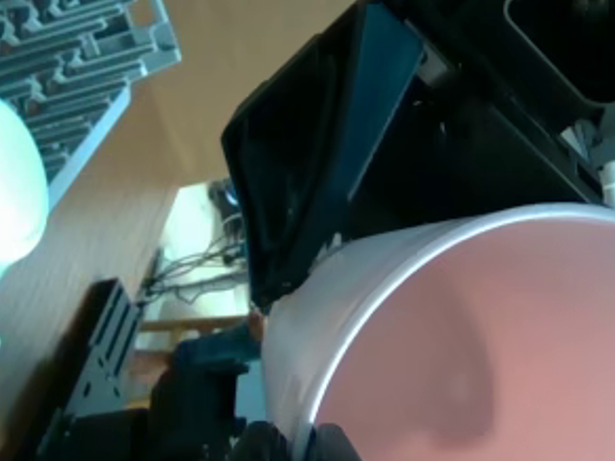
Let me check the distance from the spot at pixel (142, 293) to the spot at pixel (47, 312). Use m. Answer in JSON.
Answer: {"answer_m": 0.210}
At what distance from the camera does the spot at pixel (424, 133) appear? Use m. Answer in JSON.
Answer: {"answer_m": 0.198}
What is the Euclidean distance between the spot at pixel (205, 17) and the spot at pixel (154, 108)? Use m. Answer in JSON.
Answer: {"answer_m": 0.143}
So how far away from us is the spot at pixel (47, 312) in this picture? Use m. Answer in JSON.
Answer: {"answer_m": 0.566}
